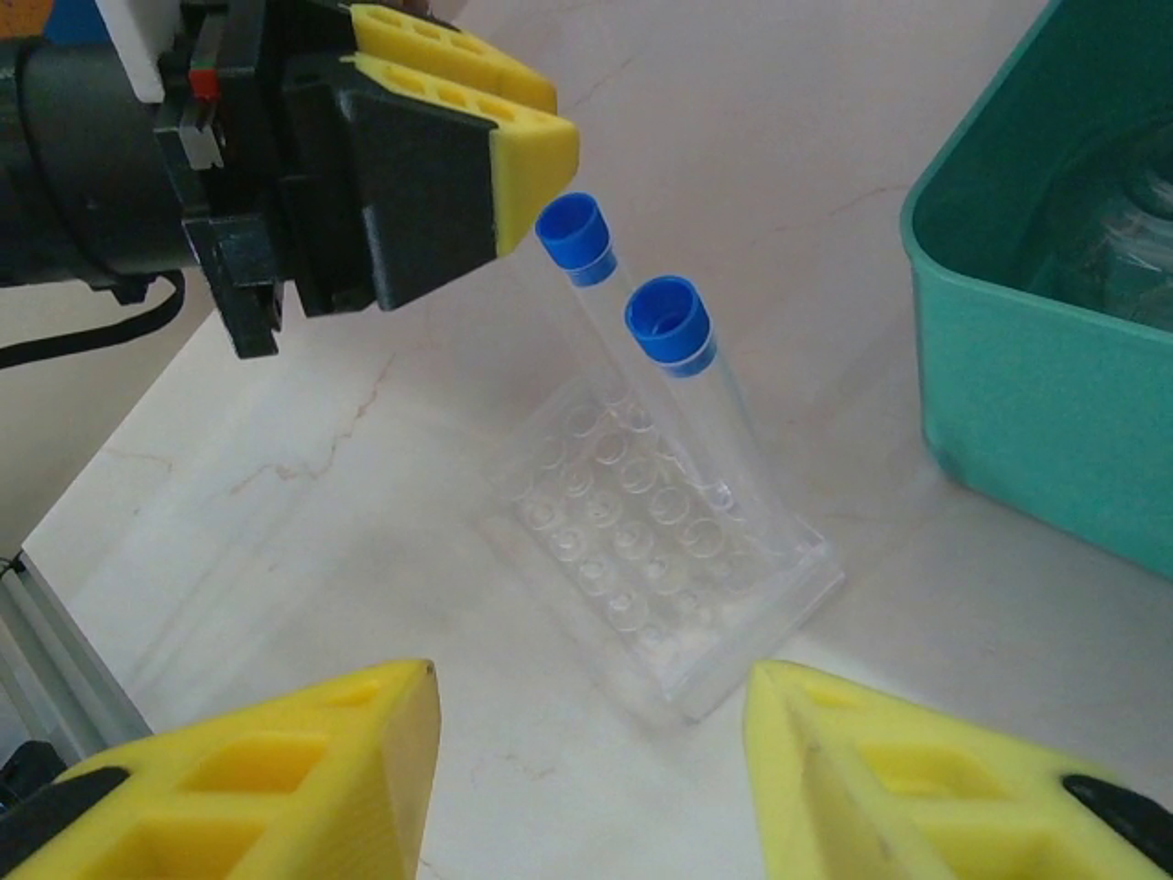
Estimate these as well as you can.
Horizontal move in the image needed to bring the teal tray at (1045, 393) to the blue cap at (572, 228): left.
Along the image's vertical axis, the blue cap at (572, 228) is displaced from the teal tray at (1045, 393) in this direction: up.
